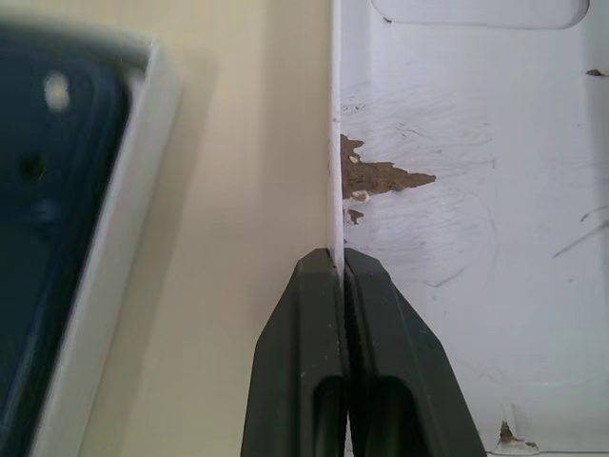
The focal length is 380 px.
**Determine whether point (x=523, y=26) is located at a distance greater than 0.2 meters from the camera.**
no

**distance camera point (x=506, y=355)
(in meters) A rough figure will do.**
It's roughly 0.10 meters from the lens.

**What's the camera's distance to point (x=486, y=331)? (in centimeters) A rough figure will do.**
The depth is 10 centimeters.

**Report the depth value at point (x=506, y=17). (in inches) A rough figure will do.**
Looks like 5 inches.

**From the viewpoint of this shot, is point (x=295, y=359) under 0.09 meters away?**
yes

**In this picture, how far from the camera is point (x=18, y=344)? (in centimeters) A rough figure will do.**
Its depth is about 8 centimeters.

